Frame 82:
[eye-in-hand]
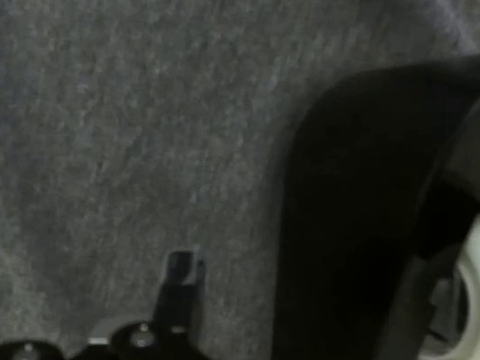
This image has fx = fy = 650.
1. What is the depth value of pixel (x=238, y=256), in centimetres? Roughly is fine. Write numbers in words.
Twenty centimetres.
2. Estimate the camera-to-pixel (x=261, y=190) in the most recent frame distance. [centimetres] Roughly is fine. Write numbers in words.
Twenty centimetres.
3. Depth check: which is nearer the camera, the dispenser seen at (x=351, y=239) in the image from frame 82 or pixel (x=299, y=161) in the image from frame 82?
The dispenser seen at (x=351, y=239) in the image from frame 82.
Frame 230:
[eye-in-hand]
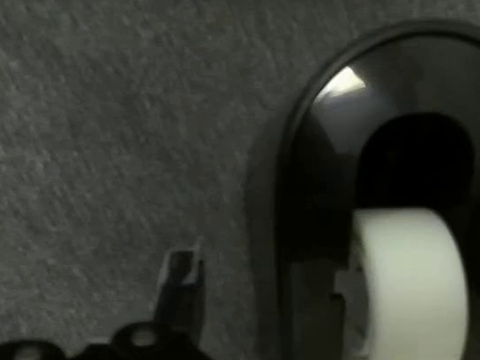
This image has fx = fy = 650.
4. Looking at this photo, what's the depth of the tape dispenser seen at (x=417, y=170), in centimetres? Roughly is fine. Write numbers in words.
Fifteen centimetres.
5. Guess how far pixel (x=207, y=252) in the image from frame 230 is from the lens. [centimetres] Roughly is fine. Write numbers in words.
Twenty centimetres.
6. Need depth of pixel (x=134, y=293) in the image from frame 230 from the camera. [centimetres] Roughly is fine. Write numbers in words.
Twenty centimetres.
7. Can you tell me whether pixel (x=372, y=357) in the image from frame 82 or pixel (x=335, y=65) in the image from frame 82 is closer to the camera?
Pixel (x=372, y=357) in the image from frame 82.
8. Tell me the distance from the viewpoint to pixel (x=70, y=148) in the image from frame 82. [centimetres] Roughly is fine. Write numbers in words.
Nineteen centimetres.
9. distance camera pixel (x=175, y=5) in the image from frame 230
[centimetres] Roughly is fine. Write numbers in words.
Nineteen centimetres.
